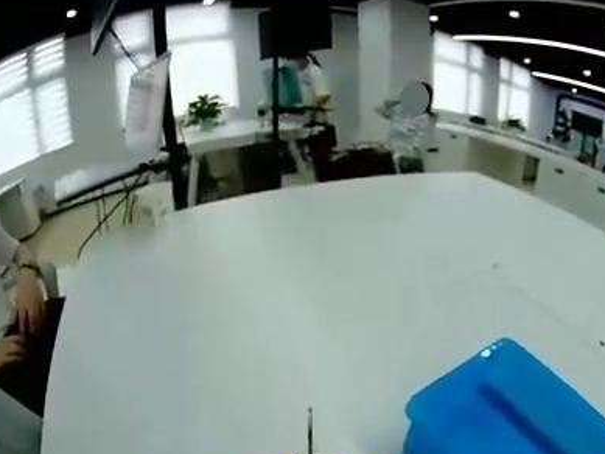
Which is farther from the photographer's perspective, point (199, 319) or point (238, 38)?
point (238, 38)

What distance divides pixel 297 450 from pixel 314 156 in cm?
242.7

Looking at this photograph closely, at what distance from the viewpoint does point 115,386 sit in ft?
0.789

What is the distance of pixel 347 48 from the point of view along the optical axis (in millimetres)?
4373

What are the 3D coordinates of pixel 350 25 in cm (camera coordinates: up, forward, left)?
(309.5, 426.3, -67.8)

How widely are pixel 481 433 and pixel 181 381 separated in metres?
0.255

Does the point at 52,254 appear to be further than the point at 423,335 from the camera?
Yes

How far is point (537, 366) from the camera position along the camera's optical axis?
7.33 inches

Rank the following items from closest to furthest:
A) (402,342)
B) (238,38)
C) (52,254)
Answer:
(402,342)
(52,254)
(238,38)

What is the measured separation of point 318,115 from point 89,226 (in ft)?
7.825

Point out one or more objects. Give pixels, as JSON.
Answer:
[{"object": "tweezers", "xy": [308, 440]}]

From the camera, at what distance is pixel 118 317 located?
33.7cm

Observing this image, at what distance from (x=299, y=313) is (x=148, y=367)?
165mm

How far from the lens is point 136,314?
0.341 meters

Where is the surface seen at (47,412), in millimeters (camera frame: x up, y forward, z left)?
(-154, 202, 244)

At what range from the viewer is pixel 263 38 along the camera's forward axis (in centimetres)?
179.1

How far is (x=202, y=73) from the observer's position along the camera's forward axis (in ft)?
12.655

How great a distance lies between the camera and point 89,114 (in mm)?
3385
